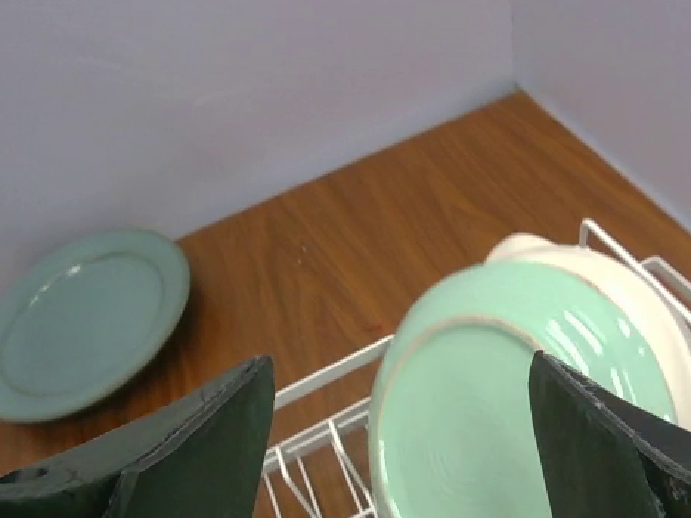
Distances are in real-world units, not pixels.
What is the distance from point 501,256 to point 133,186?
1.483 feet

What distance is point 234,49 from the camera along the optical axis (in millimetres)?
601

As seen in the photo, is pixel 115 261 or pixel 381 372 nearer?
pixel 381 372

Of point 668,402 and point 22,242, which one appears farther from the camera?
point 22,242

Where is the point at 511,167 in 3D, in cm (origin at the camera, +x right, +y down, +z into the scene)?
(17.7, -9.8, 61.2)

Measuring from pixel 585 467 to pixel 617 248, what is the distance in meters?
0.273

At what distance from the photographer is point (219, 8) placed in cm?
57.4

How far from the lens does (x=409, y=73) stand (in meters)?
0.676

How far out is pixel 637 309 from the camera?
0.258 m

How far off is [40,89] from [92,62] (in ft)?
0.173

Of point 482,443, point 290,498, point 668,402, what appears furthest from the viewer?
point 290,498

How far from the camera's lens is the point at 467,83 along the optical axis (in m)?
0.709

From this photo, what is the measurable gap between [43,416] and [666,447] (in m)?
0.525

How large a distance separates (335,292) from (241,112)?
230 mm

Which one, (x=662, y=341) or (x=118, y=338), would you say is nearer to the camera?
(x=662, y=341)

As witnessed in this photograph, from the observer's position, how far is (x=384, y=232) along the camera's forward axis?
59.6 cm

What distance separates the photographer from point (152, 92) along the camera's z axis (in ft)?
1.980

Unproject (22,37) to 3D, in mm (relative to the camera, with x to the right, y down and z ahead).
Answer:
(-277, -190, 540)

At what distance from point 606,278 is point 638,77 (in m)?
0.312

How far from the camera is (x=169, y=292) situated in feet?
1.847

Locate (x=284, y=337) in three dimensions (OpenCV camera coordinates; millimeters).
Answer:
(-55, 72, 539)

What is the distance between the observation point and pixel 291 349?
0.528 meters

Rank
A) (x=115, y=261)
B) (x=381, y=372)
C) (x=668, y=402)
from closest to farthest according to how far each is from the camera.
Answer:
(x=668, y=402) < (x=381, y=372) < (x=115, y=261)
